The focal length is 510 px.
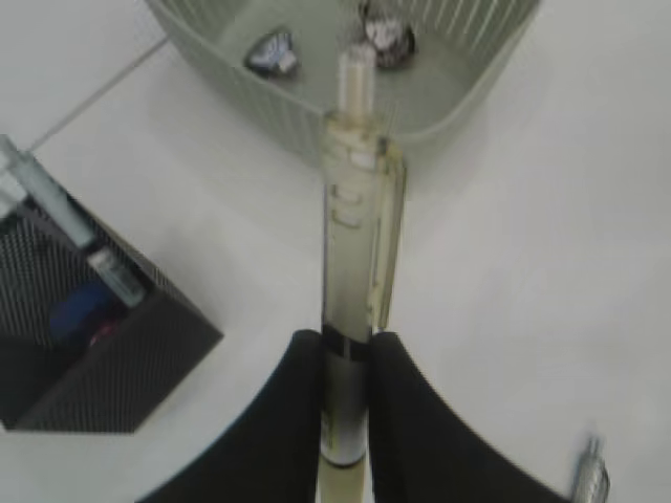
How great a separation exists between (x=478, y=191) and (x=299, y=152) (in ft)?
0.382

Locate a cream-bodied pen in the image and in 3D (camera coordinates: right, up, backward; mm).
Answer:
(352, 252), at (3, -3, -91)

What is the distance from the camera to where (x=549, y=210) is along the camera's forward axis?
0.324 metres

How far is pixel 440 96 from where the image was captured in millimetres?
353

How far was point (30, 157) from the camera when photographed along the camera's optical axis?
21.1cm

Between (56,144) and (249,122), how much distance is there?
0.131m

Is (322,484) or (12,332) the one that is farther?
(12,332)

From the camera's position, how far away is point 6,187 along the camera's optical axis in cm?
33.9

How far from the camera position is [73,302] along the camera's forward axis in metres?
0.268

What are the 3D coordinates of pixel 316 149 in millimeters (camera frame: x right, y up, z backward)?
(-11, 48, -289)

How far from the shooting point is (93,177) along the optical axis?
34.0 cm

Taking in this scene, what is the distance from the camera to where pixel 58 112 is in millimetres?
359

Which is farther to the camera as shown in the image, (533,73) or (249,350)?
(533,73)

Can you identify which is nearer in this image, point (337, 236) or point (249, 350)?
point (337, 236)

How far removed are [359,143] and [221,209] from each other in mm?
260

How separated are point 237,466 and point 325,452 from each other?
0.050 m

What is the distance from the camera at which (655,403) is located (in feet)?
0.932

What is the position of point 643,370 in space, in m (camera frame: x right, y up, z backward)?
(0.171, -0.075, -0.290)
